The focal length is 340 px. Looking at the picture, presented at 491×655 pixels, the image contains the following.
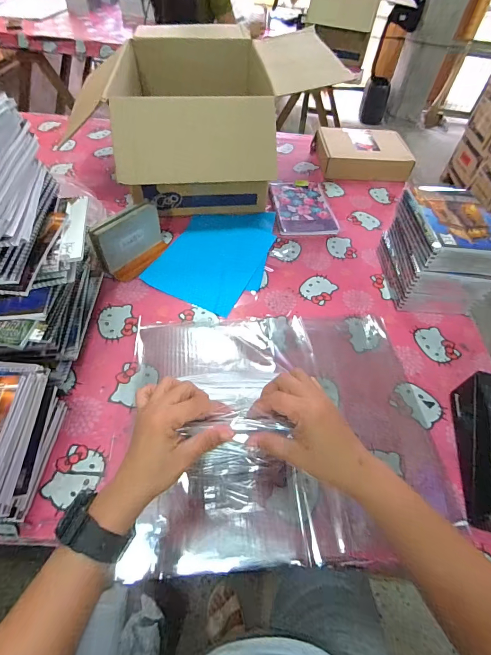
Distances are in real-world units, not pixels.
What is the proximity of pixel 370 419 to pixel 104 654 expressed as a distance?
3.206ft

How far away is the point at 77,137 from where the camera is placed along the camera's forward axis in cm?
103.7

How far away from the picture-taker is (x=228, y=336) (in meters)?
0.671

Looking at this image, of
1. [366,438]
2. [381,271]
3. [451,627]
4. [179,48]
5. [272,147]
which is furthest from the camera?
[179,48]

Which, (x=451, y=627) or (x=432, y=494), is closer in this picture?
(x=451, y=627)

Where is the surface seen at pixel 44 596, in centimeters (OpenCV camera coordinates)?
(-15.8, 20.8, 30.3)

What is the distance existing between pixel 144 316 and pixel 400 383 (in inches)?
19.72

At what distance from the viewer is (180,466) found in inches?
13.18

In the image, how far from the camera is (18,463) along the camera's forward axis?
1.398 feet

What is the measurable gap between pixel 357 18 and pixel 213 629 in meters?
2.469

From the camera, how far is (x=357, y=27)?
1.488 meters

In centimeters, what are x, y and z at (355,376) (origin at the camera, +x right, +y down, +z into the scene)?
(20.2, 8.3, 63.8)

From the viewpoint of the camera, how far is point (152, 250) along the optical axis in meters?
0.777

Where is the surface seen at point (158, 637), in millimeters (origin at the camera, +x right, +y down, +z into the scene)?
(-237, 832, 1059)

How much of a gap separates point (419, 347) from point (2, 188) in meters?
0.718

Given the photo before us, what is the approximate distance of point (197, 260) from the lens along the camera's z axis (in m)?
0.782

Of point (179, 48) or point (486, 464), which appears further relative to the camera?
point (179, 48)

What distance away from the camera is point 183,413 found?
34.5cm

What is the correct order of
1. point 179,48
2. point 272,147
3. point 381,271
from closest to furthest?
1. point 272,147
2. point 381,271
3. point 179,48

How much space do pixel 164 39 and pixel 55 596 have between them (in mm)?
1163

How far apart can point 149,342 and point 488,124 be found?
2.561 metres

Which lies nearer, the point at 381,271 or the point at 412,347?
the point at 412,347

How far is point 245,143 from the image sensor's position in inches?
25.98
